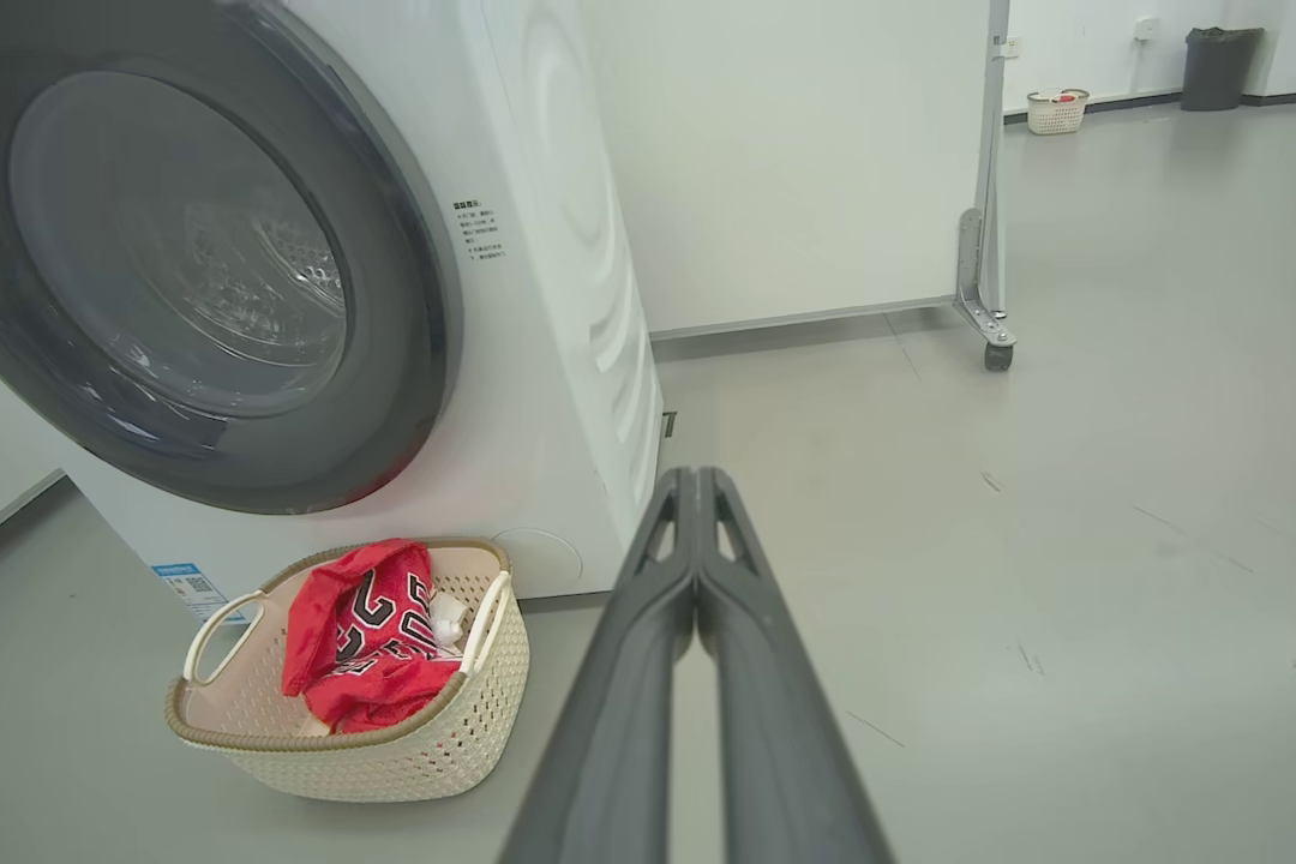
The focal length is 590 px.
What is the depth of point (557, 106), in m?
0.58
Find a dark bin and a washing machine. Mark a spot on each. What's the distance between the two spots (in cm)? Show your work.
Dark bin: at (1218, 58), depth ~ 235.6 cm
Washing machine: at (269, 250), depth ~ 49.3 cm
Offset across the image ~ 316.6 cm
Depth offset = 235.6 - 49.3 = 186.3 cm
Straight-line distance = sqrt(offset across the image**2 + depth offset**2) = sqrt(316.6**2 + 186.3**2) = 367.3 cm
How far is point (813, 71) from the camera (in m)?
0.83
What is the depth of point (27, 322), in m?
0.48
